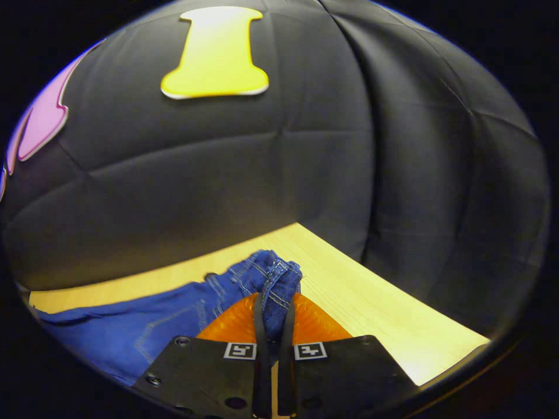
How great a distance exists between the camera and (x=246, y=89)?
26.5 centimetres

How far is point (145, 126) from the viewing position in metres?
0.222

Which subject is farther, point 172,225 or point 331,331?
point 172,225

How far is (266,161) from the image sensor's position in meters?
0.355

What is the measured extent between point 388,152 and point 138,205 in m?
0.596

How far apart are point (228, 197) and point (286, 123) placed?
0.205m

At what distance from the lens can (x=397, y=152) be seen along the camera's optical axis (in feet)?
1.316

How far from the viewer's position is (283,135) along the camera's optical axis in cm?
34.7

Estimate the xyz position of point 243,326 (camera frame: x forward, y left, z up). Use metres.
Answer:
(0.077, 0.018, -0.068)

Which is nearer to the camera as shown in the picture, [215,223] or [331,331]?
[331,331]

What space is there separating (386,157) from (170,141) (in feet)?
1.681

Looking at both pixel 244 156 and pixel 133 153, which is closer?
pixel 133 153

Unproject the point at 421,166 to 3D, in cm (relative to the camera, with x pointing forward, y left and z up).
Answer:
(36.3, -36.6, 12.8)

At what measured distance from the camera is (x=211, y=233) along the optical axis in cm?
36.7

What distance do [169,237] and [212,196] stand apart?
126mm

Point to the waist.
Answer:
(274, 279)

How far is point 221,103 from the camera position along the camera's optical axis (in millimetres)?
266

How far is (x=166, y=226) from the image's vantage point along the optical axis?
1.007 ft
